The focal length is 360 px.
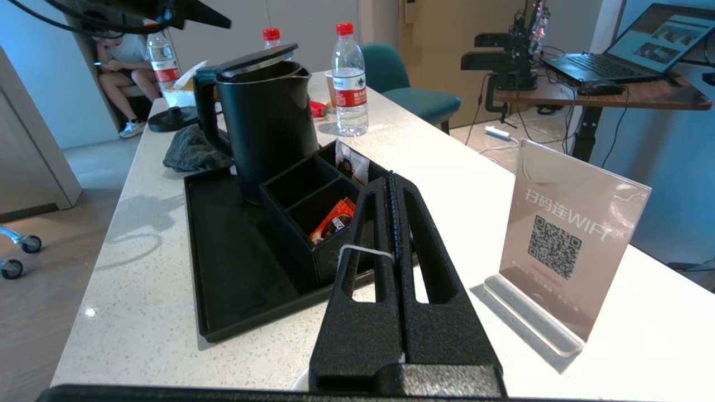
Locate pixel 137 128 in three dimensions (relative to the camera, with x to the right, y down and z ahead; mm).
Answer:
(-2065, -677, 3325)

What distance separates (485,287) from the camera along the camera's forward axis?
371 millimetres

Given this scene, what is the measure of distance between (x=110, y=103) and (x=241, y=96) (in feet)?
11.378

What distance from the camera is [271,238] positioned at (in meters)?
0.476

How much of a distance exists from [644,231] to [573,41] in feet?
6.344

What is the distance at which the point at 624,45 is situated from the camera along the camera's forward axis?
3.910 ft

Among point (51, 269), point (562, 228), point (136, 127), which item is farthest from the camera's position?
point (136, 127)

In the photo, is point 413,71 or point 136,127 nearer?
point 413,71

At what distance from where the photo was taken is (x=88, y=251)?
6.181 feet

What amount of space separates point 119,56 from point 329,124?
3110 millimetres

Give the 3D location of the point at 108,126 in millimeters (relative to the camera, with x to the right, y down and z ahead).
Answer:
(-2185, -652, 3105)

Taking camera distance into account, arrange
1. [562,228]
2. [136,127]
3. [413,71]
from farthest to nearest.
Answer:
[136,127], [413,71], [562,228]

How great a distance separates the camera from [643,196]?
0.228 m

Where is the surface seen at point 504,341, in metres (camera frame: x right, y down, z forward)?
(0.127, 0.123, 0.317)

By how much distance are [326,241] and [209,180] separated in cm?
37.5

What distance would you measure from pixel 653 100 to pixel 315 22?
68.91 inches

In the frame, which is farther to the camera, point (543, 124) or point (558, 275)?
point (543, 124)

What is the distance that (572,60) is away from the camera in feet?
4.019

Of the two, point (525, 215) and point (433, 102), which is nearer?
point (525, 215)

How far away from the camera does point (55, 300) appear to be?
1596 millimetres

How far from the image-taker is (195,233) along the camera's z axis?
1.648 feet

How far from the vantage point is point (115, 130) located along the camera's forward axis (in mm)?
3147

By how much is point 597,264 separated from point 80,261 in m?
2.245
